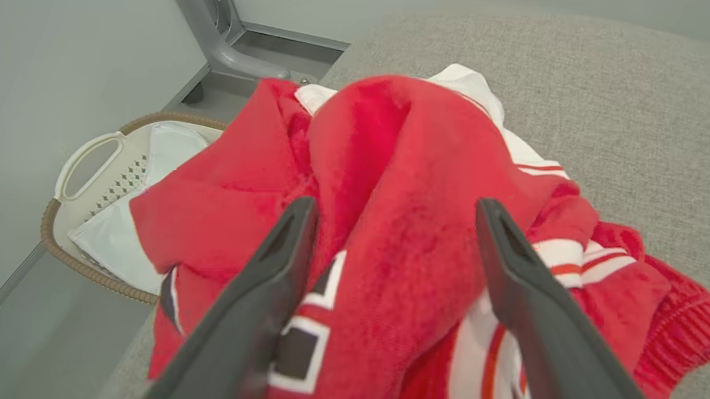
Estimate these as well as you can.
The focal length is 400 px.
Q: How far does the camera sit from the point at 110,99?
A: Approximately 562 millimeters.
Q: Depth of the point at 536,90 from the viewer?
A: Approximately 254 millimeters.
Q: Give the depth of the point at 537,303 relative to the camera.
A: Approximately 74 millimeters.
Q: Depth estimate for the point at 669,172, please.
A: Approximately 202 millimeters.
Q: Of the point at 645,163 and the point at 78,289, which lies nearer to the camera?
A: The point at 645,163.
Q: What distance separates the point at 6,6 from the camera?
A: Approximately 418 millimeters.
